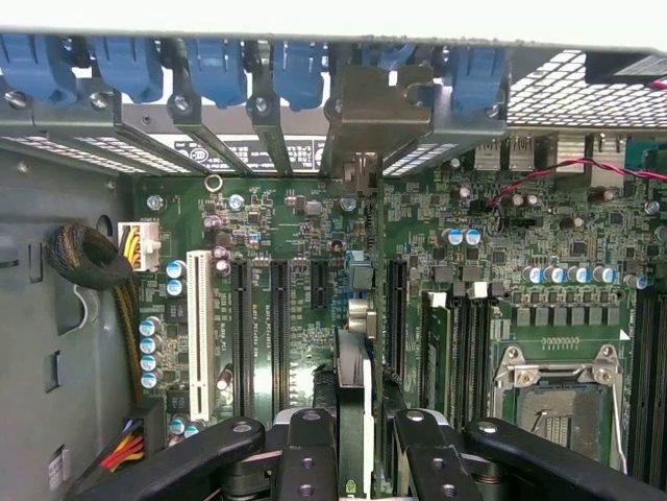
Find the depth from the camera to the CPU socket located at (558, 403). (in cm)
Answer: 22.9
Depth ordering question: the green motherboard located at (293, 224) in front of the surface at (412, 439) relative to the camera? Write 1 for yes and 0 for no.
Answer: 0
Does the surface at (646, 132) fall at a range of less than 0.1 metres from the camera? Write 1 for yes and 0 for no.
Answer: 0
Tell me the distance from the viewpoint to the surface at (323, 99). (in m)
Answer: 0.105
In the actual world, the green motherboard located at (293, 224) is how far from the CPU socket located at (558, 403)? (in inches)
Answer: 7.0
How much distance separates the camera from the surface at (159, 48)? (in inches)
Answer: 3.8
